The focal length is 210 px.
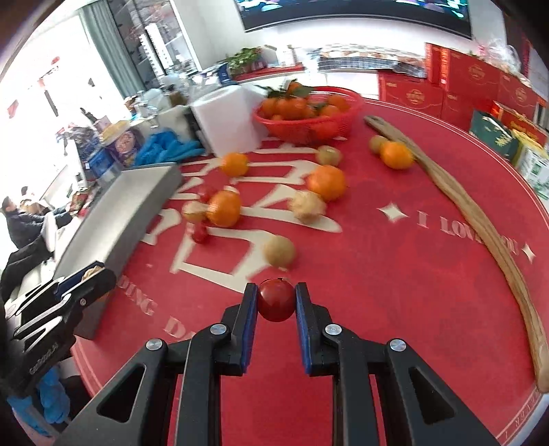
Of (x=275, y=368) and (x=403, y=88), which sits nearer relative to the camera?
(x=275, y=368)

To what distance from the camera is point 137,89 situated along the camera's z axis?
1630 mm

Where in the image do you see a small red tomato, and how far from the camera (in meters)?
(276, 299), 0.100 meters

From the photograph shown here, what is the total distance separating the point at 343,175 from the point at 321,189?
0.086ft

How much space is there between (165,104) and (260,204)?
0.923 ft

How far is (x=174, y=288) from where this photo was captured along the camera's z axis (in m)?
0.191

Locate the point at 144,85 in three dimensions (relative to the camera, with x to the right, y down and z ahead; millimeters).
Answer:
(-1561, -1768, 1680)

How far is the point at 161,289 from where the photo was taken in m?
0.194

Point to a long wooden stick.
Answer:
(480, 220)

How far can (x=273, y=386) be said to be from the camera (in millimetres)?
123

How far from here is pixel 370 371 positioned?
6.1 centimetres

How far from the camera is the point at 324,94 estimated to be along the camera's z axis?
0.300 m

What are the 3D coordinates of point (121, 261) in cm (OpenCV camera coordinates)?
(-20.5, 3.5, 22.5)

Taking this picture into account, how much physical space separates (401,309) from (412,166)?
7.03 inches

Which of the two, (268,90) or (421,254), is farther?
(268,90)

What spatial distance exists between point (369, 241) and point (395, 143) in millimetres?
123

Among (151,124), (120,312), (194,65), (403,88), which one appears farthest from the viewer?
(194,65)

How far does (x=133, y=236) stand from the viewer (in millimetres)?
239

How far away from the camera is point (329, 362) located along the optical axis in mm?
62
